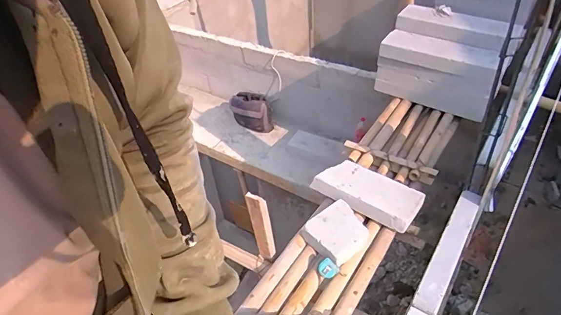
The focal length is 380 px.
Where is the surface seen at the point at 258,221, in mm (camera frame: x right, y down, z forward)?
(-77, 225, 1345)

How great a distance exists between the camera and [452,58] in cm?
190.9

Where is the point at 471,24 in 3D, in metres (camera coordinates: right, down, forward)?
(1.067, -0.745, 2.122)

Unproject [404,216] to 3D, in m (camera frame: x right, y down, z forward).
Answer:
(0.489, 0.233, 1.503)

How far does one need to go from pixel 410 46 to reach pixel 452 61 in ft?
0.801

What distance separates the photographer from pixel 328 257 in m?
1.416

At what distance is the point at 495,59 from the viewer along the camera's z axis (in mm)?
1916

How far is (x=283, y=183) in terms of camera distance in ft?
8.954

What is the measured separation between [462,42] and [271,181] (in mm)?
1493

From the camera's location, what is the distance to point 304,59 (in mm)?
2872

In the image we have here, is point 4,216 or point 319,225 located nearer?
point 4,216

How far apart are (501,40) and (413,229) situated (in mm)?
1159

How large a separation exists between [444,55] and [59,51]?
2.084m

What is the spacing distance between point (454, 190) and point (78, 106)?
2775mm

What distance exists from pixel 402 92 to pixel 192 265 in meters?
1.998

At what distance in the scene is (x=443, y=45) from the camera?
202.1cm

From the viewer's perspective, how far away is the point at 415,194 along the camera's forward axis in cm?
159.9

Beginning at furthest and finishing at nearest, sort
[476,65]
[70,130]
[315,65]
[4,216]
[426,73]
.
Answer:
[315,65] > [426,73] > [476,65] > [4,216] > [70,130]

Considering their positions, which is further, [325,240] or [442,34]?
[442,34]

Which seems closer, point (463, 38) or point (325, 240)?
point (325, 240)

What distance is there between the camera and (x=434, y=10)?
2.109 meters

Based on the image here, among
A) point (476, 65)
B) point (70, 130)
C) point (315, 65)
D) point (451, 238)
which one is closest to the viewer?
point (70, 130)

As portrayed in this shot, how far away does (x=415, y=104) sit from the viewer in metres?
2.146
